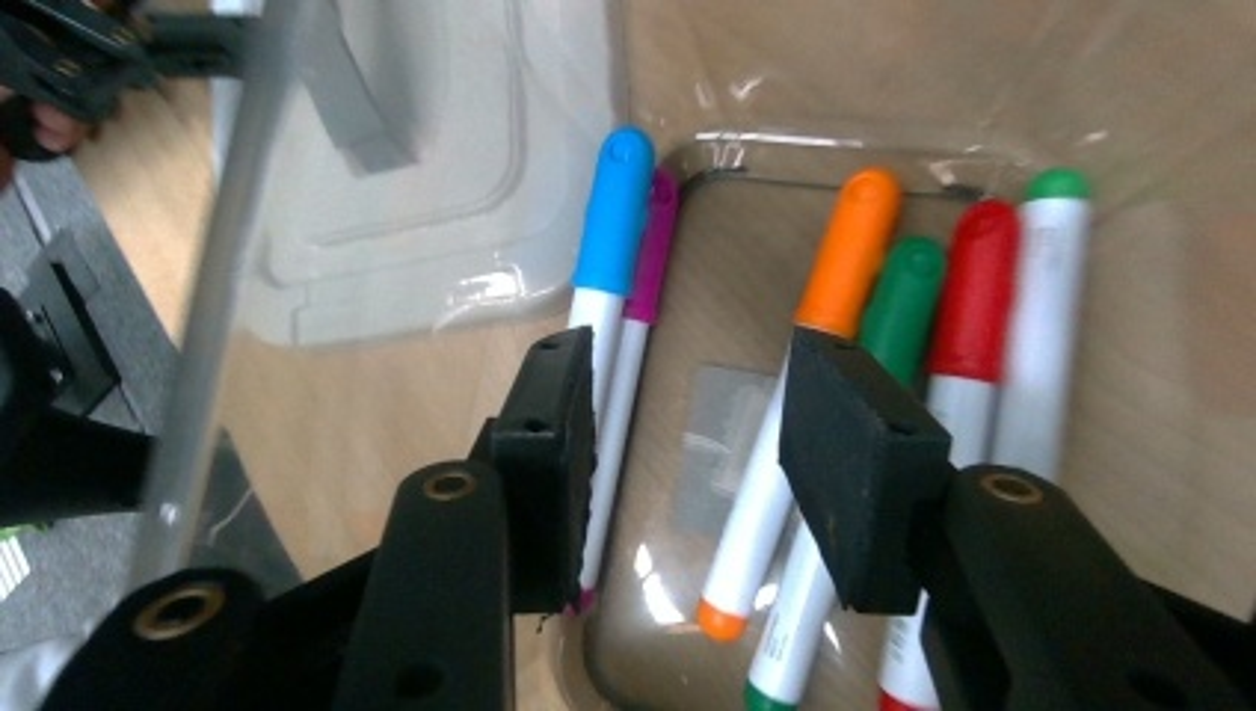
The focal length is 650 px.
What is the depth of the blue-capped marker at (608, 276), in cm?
18.6
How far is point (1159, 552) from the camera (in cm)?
16.1
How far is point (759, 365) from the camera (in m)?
0.19
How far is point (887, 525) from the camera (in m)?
0.07
